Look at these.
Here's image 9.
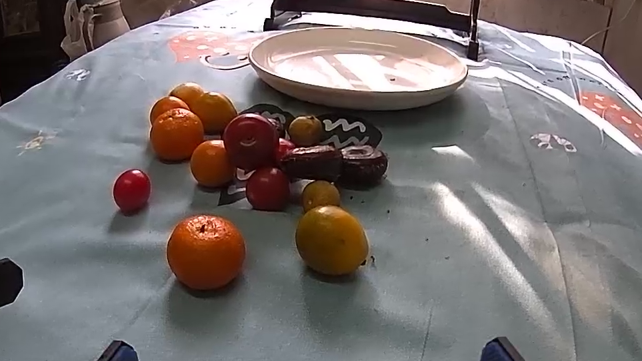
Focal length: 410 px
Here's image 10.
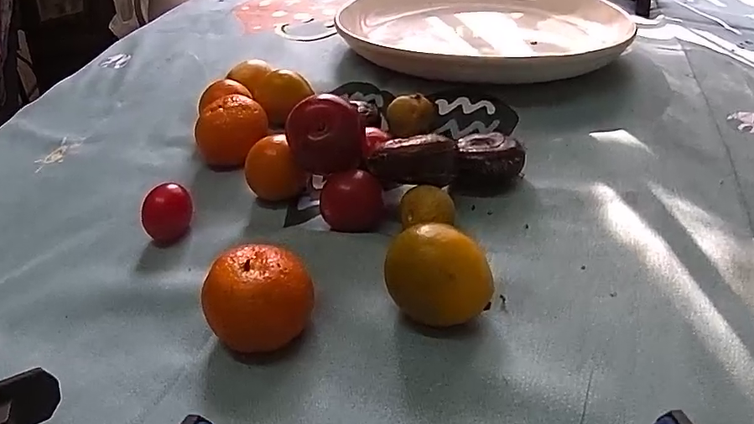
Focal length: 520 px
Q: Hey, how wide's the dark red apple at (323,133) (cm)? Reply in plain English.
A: That'd be about 3.8 cm.
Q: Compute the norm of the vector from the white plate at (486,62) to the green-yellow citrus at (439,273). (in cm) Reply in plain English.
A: I'd say 18.6 cm.
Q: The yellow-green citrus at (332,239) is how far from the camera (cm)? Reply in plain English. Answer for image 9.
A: Close to 21.9 cm.
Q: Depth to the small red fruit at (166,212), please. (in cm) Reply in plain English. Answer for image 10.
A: Roughly 23.5 cm from the viewpoint.
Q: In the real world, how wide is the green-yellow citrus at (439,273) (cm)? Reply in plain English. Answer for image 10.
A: Looks like 3.8 cm.
